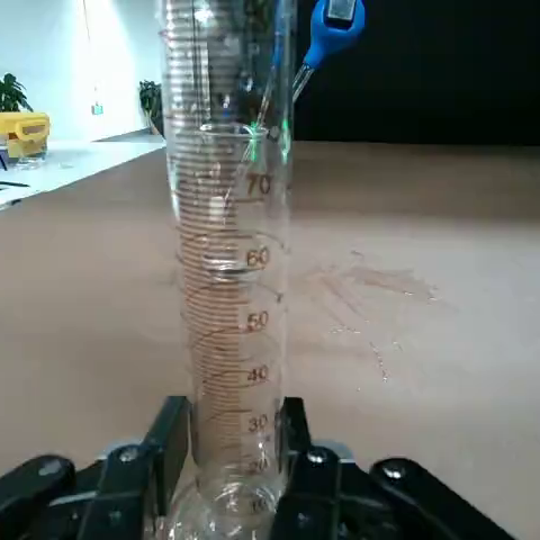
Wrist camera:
1. Give me the fingertip distance to the cylinder located at (227, 73).
1: 2.4cm 2: 11.4cm 3: 1.1cm 4: 5.2cm
2
